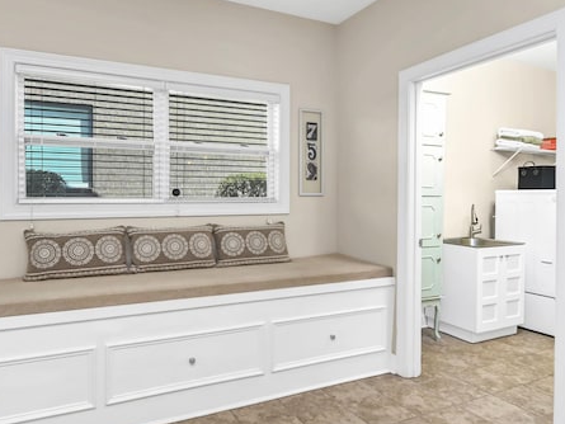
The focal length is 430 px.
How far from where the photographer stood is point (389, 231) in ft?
10.3

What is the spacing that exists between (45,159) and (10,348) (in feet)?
4.21

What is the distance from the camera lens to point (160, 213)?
3.10 meters

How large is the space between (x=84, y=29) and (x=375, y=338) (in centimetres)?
292

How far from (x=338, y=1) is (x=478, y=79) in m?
1.97

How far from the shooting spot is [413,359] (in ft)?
9.88

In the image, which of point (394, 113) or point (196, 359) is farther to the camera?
point (394, 113)

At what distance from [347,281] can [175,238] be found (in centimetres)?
123

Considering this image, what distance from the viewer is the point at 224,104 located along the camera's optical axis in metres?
3.35

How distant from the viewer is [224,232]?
3.20 metres

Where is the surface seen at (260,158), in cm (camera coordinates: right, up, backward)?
(-18, 45, -354)

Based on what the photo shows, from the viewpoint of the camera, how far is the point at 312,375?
2.83 metres

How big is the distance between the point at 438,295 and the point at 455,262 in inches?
14.1

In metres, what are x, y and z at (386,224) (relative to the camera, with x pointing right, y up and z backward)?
(0.77, -0.09, -3.18)

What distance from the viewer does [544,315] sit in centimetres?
395

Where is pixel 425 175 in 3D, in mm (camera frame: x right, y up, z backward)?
(1224, 308, -3694)

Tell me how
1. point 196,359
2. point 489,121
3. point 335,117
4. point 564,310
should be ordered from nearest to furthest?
point 564,310 → point 196,359 → point 335,117 → point 489,121

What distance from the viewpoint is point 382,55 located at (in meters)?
3.20

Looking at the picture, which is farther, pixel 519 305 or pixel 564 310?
pixel 519 305

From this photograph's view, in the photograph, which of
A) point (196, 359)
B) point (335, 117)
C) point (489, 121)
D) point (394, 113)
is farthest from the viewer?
point (489, 121)

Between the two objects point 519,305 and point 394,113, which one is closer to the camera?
point 394,113

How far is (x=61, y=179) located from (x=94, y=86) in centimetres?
68

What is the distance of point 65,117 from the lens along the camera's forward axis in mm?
2829
